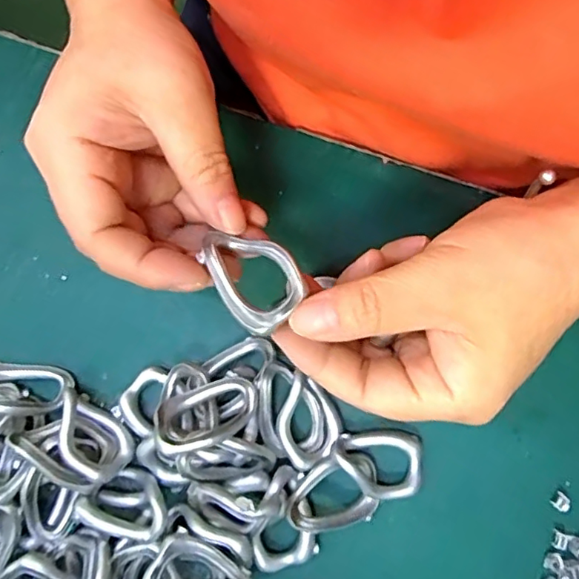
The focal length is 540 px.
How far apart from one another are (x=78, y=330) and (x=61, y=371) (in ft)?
0.07

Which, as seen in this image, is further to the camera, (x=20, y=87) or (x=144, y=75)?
(x=20, y=87)

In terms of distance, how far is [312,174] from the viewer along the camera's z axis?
291 millimetres

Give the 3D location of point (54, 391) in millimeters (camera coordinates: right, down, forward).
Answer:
(-114, 48, 283)

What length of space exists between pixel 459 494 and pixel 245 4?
0.794 ft

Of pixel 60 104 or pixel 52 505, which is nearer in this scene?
pixel 60 104

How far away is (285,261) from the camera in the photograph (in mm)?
208

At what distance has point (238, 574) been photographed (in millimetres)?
255

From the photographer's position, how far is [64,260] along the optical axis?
0.29 meters

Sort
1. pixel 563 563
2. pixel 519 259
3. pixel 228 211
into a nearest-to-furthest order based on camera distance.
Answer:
pixel 519 259, pixel 228 211, pixel 563 563

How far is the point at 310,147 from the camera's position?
0.959ft

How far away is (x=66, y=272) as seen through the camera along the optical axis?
294 mm

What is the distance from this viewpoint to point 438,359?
19.0 cm

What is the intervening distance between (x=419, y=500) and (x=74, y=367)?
0.18 m

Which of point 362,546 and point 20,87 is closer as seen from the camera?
point 362,546

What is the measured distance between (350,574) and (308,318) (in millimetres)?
148

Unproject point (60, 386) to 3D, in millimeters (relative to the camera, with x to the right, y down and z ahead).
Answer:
(-111, 46, 283)

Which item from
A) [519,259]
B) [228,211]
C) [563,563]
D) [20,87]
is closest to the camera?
[519,259]

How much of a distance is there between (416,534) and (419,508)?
0.01 m

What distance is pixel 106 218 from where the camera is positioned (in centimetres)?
19.3

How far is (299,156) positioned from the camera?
292 mm

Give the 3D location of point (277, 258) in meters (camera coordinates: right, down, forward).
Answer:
(-0.004, -0.013, 0.210)

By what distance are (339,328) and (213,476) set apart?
115mm
